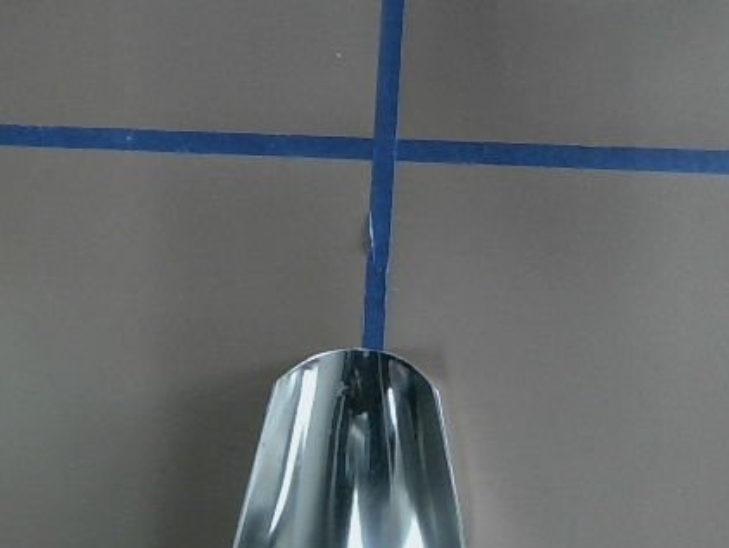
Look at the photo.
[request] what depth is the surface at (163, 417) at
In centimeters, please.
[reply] about 37.2 centimeters
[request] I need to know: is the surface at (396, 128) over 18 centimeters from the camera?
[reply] yes
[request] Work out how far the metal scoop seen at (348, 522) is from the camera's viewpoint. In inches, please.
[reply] about 13.1 inches
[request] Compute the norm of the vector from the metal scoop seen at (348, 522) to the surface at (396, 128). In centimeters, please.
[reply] about 17.1 centimeters
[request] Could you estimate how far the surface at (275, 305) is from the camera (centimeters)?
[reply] about 36.5 centimeters
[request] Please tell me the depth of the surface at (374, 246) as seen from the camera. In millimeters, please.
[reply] about 358 millimeters
